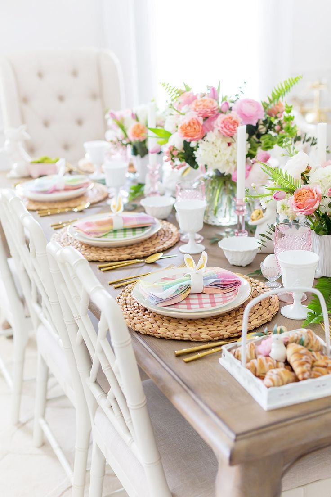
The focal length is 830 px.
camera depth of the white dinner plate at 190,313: 180 centimetres
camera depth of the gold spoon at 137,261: 219 centimetres
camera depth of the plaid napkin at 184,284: 187 centimetres
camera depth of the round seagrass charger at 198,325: 180 centimetres
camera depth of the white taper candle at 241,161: 220 centimetres
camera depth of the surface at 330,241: 196 centimetres
